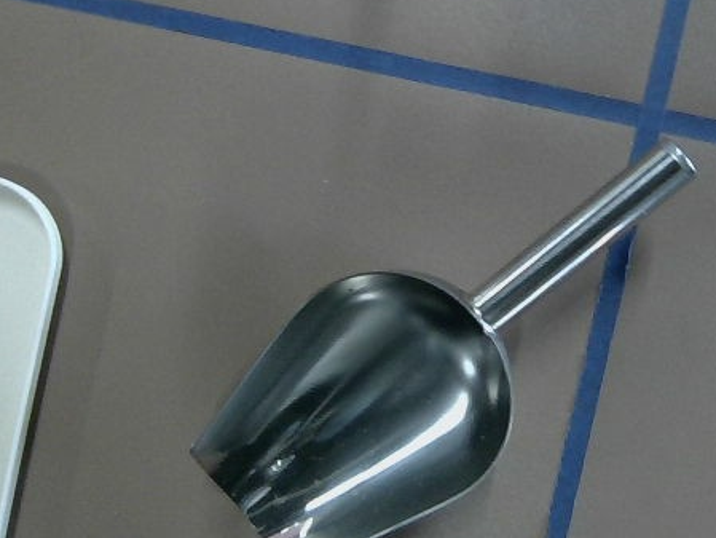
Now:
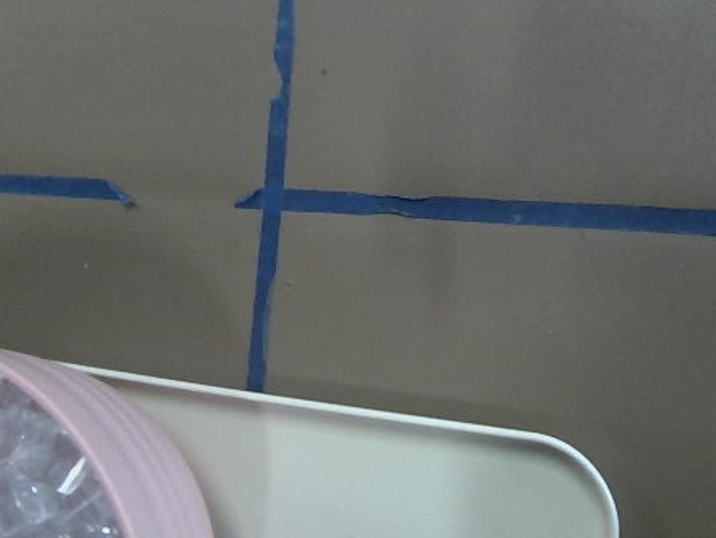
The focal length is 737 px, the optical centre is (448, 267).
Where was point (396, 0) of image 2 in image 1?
out of view
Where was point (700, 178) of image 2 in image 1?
out of view
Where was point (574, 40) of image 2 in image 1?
out of view
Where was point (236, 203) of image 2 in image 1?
out of view
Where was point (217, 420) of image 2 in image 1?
out of view
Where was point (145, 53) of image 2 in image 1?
out of view
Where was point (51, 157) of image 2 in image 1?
out of view
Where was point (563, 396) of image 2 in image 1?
[41, 155]
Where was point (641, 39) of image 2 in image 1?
out of view
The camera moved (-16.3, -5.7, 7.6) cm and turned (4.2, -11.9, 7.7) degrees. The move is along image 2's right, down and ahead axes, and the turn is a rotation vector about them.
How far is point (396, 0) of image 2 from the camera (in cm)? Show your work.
Same point in image 1: out of view, so can't triangulate
Estimated depth ≈ 32.2 cm
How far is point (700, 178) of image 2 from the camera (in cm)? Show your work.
Same point in image 1: out of view, so can't triangulate
Estimated depth ≈ 28.4 cm
